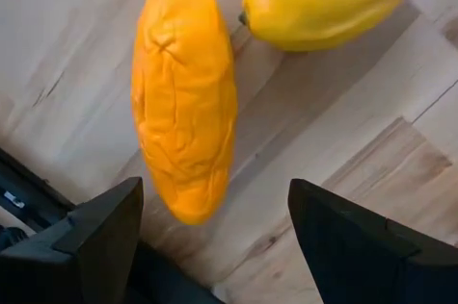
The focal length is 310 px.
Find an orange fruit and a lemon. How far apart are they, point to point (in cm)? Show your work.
Orange fruit: at (183, 98), depth ≈ 13.2 cm
Lemon: at (322, 2), depth ≈ 11.6 cm
Gap across the image ≈ 6.3 cm
Depth gap = 13.2 − 11.6 = 1.6 cm
Total distance = √(gap across the image² + depth gap²) = √(6.3² + 1.6²) = 6.5 cm
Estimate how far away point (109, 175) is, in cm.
20.2
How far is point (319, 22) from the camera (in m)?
0.122
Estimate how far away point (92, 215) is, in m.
0.075
